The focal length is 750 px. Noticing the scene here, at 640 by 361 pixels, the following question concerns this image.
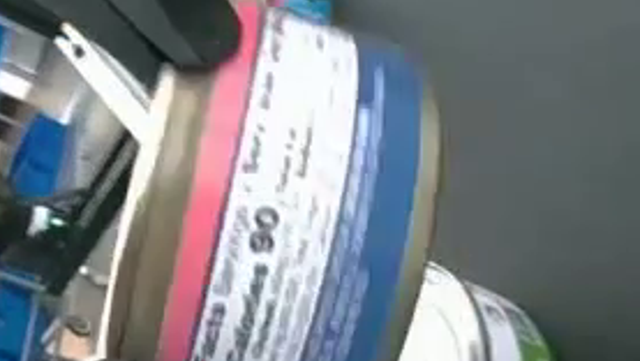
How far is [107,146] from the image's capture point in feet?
2.293

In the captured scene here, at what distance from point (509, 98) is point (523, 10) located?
36 millimetres

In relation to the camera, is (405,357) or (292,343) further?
(405,357)

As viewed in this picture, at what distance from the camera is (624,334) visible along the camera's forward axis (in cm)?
19.0

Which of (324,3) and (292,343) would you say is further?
(324,3)

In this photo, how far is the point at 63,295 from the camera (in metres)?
0.746

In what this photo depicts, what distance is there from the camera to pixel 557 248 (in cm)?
22.0

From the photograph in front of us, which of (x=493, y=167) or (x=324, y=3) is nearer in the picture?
(x=493, y=167)

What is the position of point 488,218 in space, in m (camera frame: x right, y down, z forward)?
(0.056, 0.013, 0.250)

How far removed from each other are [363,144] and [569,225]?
128mm

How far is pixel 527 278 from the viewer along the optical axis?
0.736 ft

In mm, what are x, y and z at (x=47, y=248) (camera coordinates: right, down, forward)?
(-253, 64, 689)

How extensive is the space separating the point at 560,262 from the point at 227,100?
0.139 metres

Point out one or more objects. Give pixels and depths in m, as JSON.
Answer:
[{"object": "salmon tin", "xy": [289, 234], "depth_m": 0.107}]

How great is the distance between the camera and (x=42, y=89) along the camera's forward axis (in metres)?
4.222

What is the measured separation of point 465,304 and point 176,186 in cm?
10.9

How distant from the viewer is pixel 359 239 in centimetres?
10.9

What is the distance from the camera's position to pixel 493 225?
246 millimetres
